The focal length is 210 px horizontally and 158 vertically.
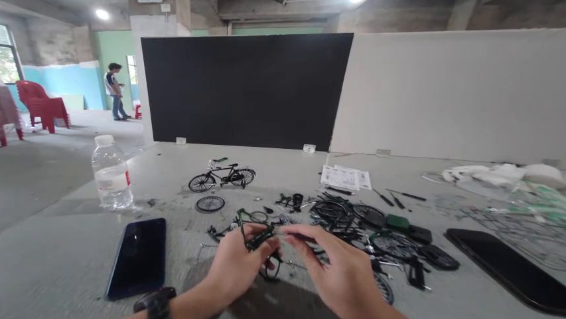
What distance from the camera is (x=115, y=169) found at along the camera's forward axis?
42.3 cm

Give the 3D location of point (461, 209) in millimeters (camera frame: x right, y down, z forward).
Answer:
(419, 142, 689)

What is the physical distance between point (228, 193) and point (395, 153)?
30.40 inches

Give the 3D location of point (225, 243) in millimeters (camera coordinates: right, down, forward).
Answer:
(-89, 158, 331)

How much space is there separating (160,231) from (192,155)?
1.344ft

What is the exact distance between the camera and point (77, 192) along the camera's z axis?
0.46m

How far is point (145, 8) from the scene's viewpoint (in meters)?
1.29

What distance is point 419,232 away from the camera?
53.9 cm

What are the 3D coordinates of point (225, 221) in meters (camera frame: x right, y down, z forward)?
(-0.126, 0.169, 0.465)

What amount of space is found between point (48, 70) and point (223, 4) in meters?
5.63

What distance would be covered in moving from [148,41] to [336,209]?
3.234ft

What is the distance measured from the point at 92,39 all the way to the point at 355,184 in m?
6.72

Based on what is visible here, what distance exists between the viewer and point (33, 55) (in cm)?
340.1

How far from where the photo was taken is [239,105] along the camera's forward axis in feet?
3.08

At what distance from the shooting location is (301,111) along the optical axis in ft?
2.90

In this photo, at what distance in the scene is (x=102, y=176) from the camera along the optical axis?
0.40 metres

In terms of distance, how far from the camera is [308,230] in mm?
307
